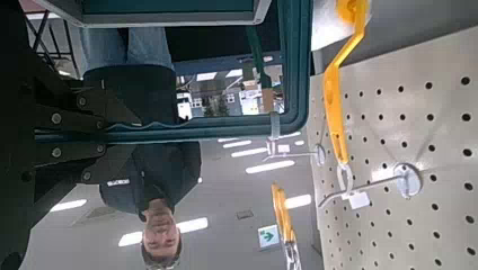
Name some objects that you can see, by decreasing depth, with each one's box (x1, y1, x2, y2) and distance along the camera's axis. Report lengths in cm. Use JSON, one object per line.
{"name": "ceiling light", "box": [231, 147, 267, 158], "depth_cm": 471.7}
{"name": "ceiling light", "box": [246, 160, 295, 174], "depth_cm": 438.4}
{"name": "ceiling light", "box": [285, 195, 311, 209], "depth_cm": 375.7}
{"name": "ceiling light", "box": [118, 232, 142, 246], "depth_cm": 347.2}
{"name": "ceiling light", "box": [177, 217, 209, 233], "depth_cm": 346.9}
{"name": "yellow plastic tool", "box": [272, 183, 295, 243], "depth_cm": 41.2}
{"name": "metal pegboard hook", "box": [318, 163, 423, 208], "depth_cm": 25.2}
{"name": "white pegboard", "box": [307, 28, 478, 270], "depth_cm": 23.2}
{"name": "yellow plastic tool", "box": [324, 0, 369, 164], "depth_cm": 18.4}

